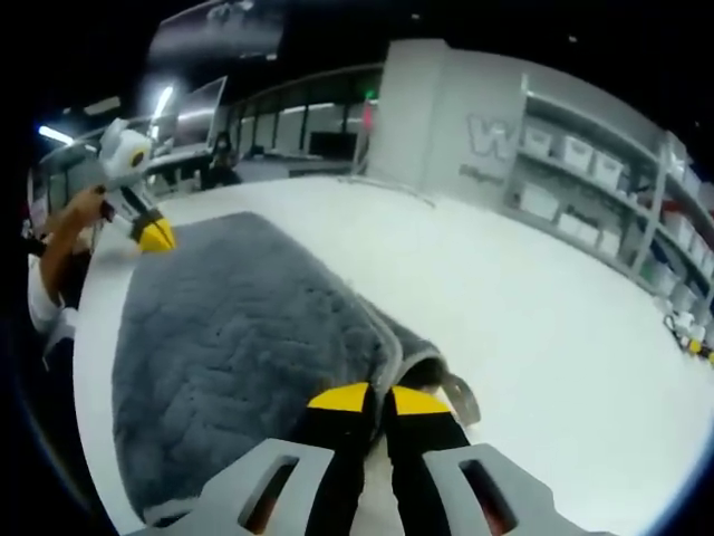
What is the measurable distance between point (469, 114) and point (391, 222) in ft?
8.356

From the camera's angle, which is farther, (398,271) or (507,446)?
(398,271)

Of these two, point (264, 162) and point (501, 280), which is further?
point (264, 162)

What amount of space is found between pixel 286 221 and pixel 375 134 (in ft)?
8.745

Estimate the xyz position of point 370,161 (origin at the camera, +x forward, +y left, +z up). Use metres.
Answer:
(2.644, 0.010, 1.425)

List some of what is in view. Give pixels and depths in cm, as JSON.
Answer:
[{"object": "towel", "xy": [245, 335], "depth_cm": 12.7}]

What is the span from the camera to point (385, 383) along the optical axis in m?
0.105

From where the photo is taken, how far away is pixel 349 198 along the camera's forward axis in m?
0.612

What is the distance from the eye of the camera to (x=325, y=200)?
0.557 meters

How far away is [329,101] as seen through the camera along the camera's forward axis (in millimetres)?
3212

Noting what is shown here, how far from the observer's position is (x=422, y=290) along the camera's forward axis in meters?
0.245

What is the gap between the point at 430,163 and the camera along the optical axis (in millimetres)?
2498

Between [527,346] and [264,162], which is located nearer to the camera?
[527,346]

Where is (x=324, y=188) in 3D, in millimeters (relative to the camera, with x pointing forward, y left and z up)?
(716, 154, 291)

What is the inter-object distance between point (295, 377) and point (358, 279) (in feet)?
0.475

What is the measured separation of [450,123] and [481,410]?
113.29 inches

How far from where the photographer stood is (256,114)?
13.304ft

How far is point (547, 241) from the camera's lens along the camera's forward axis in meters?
0.660
